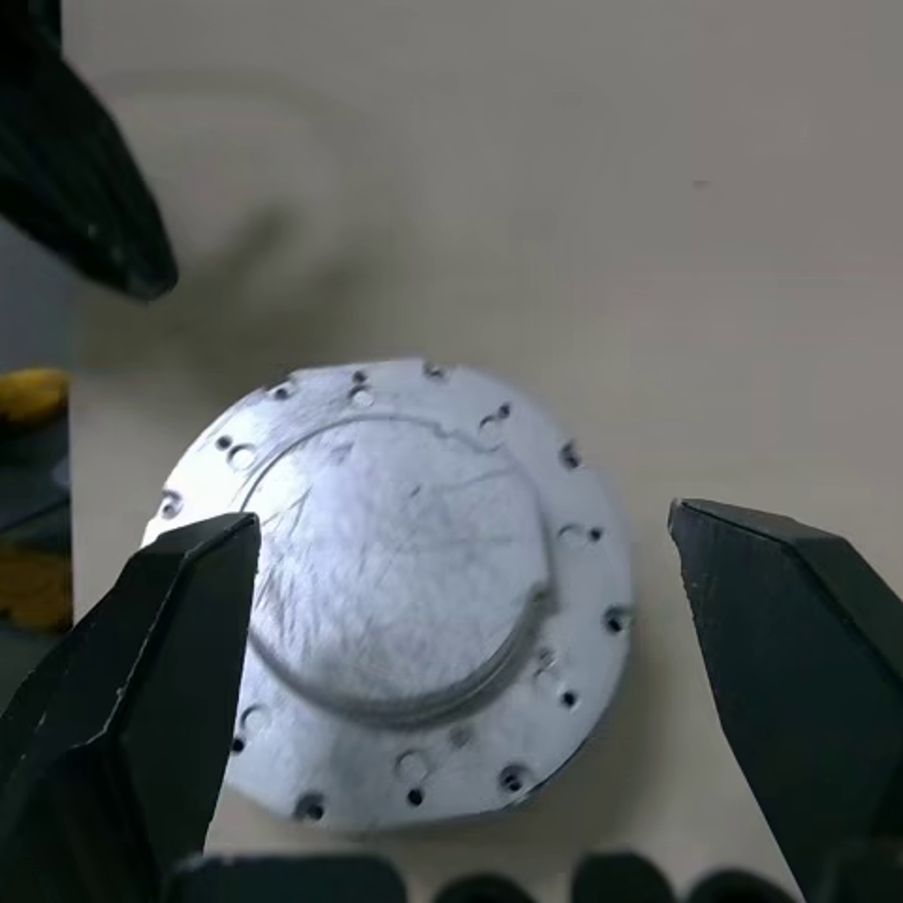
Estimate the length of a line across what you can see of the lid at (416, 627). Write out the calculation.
Actual size ≈ 9.0 cm
Opposite edges: (325, 366), (482, 814)
Apparent size = √((482 - 325)² + (814 - 366)²) = 475 px
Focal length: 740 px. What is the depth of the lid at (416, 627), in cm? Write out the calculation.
Distance = focal length · actual size / apparent size = 740 · 9.0 / 475 = 14.0 cm
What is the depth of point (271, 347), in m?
0.21
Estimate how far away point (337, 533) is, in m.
0.14
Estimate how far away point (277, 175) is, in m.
0.24
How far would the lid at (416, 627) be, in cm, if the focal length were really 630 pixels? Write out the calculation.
Distance = focal length · actual size / apparent size = 630 · 9.0 / 475 = 11.9 cm
